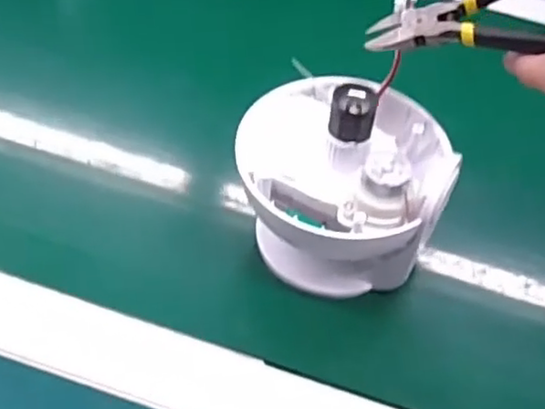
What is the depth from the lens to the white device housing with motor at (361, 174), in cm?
37.8
